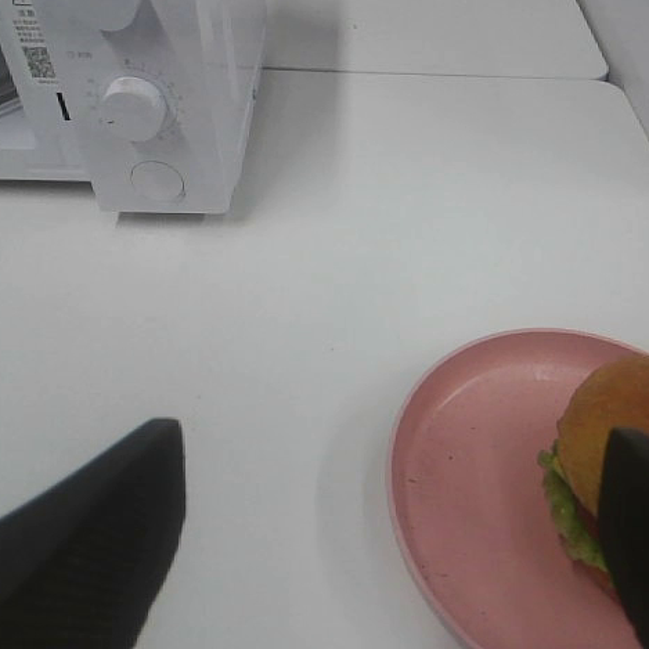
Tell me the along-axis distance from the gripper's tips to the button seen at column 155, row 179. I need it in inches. Around 15.1 in.
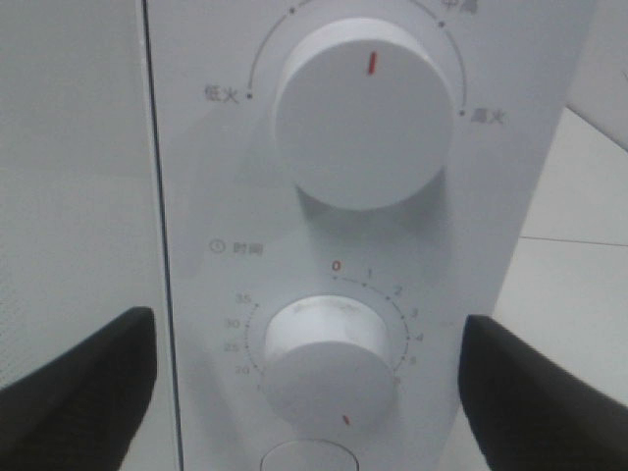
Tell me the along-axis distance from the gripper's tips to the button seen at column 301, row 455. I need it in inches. Around 1.1 in.
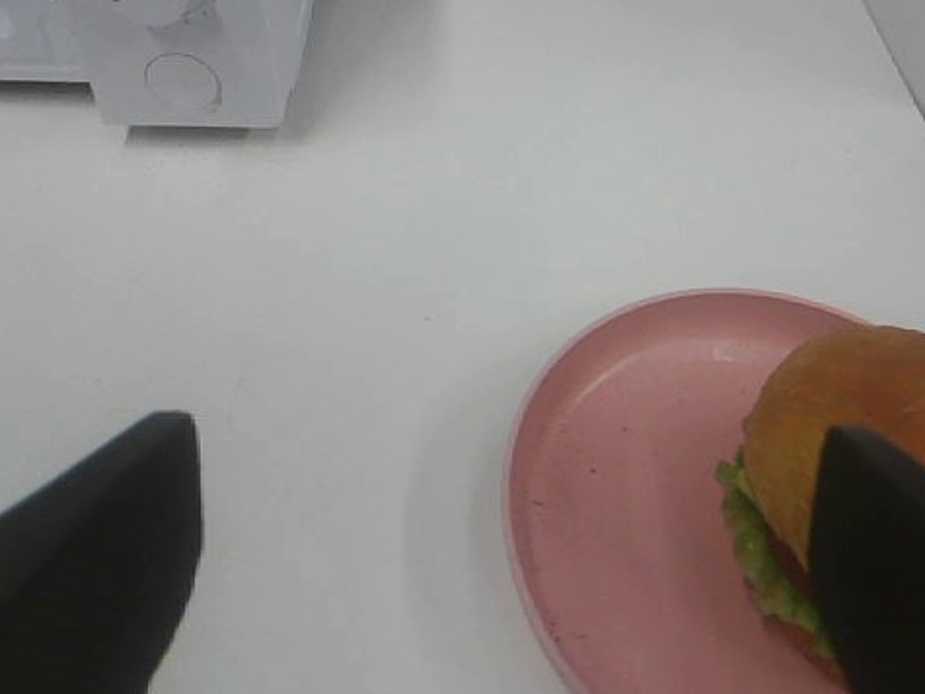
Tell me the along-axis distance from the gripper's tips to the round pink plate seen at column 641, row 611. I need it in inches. Around 6.6 in.
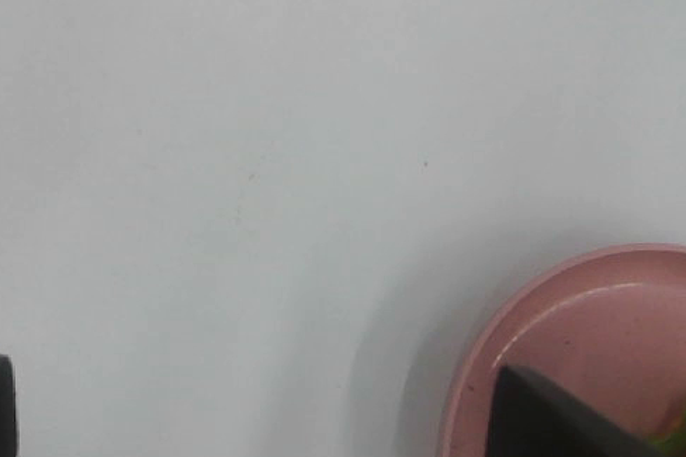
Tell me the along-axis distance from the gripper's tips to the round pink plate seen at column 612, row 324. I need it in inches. Around 6.8 in.
